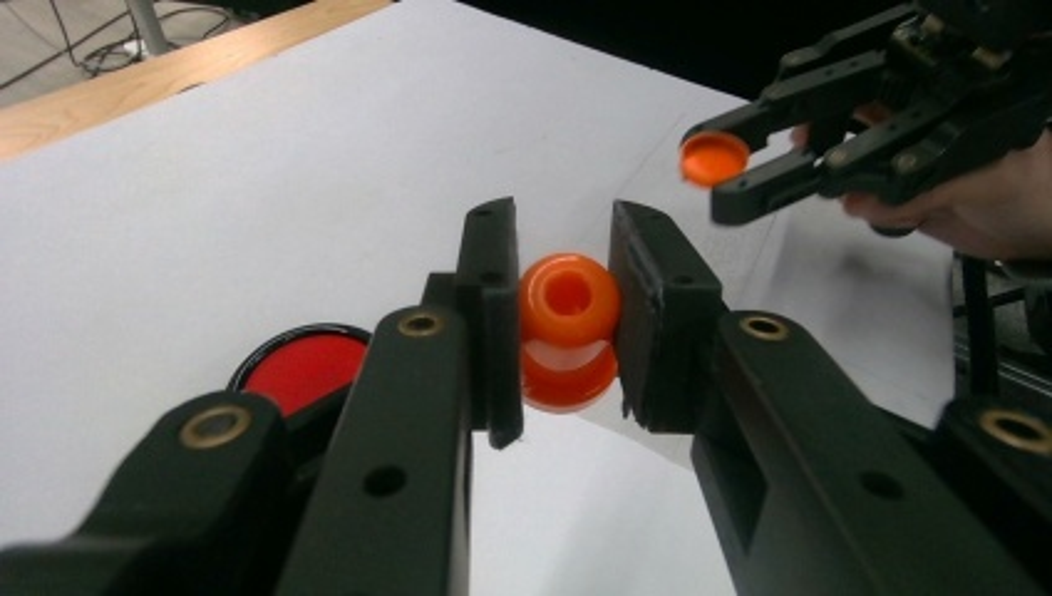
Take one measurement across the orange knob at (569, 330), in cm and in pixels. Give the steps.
True size ≈ 3.1 cm
Opposite edges: (569, 254), (569, 410)
Size in the image = 410 − 254 = 156 px
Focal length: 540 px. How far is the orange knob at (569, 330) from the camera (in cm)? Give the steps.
Distance from the camera = focal length × true size / size in the image = 540 × 3.1 / 156 = 10.7 cm
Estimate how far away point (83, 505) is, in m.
0.18
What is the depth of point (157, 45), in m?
1.50
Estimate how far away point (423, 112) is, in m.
0.38
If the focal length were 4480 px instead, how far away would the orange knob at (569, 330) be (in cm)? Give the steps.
Distance from the camera = focal length × true size / size in the image = 4480 × 3.1 / 156 = 89.0 cm
